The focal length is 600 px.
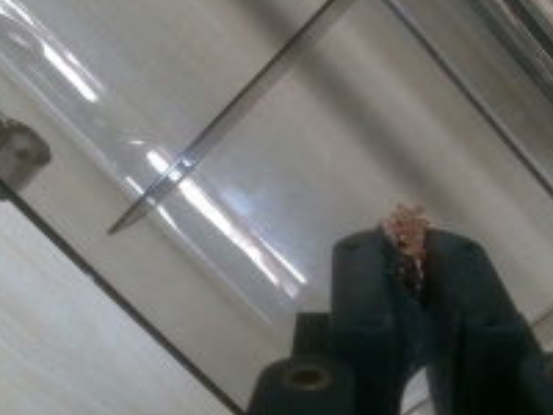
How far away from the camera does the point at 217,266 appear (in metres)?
0.199

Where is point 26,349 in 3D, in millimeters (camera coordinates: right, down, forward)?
(-86, 50, 218)

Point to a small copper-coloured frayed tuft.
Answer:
(405, 233)

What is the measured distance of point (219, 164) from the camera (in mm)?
191

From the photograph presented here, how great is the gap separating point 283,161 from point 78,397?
0.113m

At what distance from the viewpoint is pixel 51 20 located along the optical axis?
190 millimetres

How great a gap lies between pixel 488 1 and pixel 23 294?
0.176m

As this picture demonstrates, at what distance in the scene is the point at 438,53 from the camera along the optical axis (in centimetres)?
17.3

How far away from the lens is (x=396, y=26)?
0.570 feet

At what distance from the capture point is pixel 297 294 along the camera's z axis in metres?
0.197

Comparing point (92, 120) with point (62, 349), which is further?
point (62, 349)

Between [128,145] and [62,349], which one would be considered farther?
[62,349]

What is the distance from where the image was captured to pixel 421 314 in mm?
97

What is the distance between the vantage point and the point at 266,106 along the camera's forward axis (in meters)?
0.185

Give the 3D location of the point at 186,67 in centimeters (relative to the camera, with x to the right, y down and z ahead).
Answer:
(-2.6, -4.2, 18.7)

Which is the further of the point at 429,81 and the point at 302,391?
the point at 429,81

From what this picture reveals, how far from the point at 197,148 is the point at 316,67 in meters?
0.044

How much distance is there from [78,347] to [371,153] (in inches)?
4.76
